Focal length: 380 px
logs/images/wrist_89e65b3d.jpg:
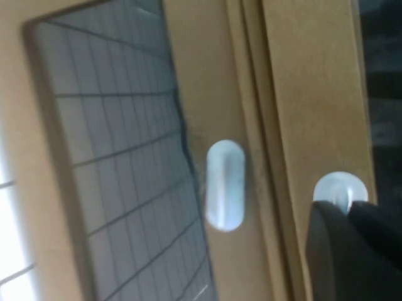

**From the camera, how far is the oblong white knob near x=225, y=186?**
16.2 cm.

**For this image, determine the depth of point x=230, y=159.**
16.0 cm.

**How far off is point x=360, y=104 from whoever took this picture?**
13.3 cm.

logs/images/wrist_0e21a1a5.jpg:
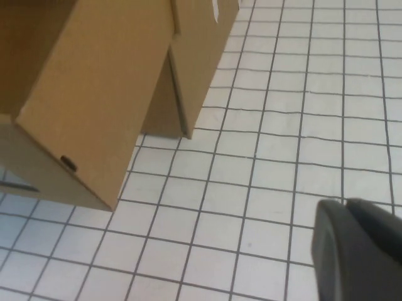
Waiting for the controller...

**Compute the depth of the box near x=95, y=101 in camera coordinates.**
23.8 cm.

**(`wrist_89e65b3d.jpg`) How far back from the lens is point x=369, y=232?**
9.2 cm.

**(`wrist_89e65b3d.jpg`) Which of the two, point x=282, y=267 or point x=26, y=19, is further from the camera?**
Point x=26, y=19.

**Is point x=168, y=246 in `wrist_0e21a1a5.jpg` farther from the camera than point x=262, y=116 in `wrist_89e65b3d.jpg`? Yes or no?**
Yes.

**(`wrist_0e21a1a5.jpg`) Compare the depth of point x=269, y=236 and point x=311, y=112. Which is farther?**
Point x=311, y=112.

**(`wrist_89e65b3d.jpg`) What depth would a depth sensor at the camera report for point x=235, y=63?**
15.4 cm.

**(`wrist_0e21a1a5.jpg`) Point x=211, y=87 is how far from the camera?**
54.1 cm.

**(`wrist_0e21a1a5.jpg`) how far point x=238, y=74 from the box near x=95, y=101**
34.7 cm.

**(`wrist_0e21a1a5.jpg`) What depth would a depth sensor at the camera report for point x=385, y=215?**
9.9 cm.

